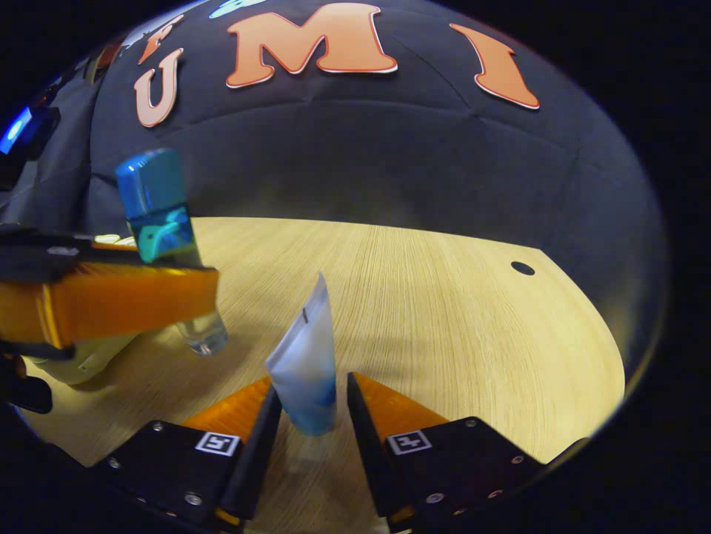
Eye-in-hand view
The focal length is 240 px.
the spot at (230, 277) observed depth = 297 mm
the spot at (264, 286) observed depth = 284 mm
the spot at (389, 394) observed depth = 111 mm
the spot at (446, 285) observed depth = 310 mm
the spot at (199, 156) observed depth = 422 mm
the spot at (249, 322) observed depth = 222 mm
